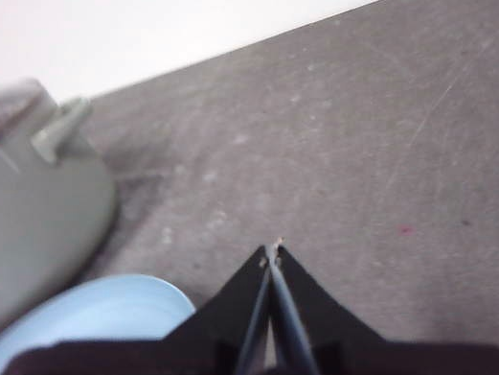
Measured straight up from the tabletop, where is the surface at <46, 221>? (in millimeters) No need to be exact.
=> about 67 mm
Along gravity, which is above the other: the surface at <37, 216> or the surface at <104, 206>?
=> the surface at <37, 216>
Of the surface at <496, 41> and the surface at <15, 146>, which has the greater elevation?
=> the surface at <15, 146>
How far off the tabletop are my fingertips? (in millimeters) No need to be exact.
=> about 121 mm
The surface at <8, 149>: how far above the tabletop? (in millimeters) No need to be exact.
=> about 126 mm
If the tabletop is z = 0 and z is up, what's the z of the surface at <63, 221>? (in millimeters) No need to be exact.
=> about 57 mm
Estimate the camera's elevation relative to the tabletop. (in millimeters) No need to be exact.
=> about 211 mm
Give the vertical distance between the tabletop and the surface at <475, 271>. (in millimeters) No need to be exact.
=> about 0 mm
